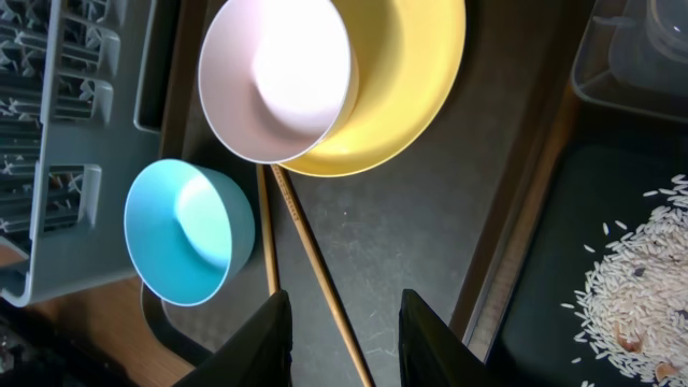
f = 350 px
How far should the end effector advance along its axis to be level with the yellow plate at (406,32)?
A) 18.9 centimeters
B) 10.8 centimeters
A)
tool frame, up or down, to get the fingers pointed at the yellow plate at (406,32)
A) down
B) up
B)
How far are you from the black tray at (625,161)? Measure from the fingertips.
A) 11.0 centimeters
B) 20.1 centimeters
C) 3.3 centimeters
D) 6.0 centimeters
B)
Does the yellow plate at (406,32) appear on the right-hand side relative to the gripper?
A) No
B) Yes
B)
